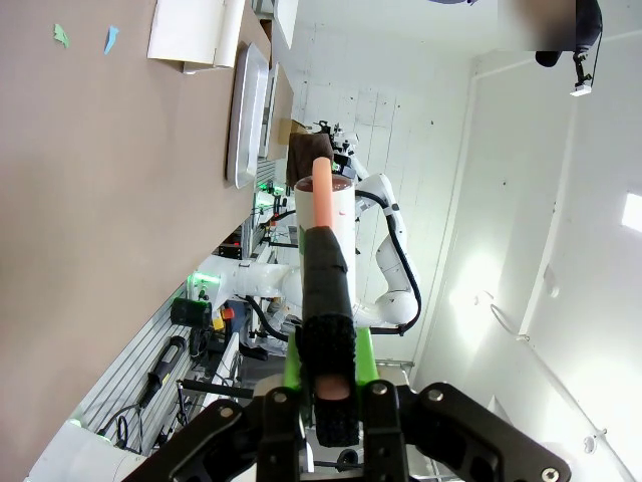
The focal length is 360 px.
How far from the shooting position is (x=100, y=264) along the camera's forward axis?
13.15 inches

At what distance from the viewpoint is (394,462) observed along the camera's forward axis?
0.079 meters

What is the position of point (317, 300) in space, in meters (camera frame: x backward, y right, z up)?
(-0.133, -0.004, -0.015)

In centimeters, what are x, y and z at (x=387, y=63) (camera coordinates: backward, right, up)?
(-389.8, 72.3, 236.5)

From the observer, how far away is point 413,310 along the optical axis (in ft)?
3.827

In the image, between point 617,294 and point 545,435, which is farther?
point 545,435

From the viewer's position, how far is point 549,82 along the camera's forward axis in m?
2.259

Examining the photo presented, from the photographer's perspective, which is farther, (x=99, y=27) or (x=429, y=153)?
(x=429, y=153)

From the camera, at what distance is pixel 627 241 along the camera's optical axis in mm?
1519

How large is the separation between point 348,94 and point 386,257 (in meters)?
3.419

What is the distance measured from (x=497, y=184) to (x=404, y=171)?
1.301 metres

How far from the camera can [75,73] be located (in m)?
0.225

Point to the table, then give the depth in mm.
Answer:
[101, 202], 319 mm

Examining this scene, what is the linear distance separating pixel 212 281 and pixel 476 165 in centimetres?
346.7

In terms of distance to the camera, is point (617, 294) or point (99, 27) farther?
point (617, 294)

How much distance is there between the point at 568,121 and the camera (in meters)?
2.053

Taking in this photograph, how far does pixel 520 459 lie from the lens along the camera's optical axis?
0.075 metres

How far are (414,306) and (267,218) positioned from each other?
1459 mm
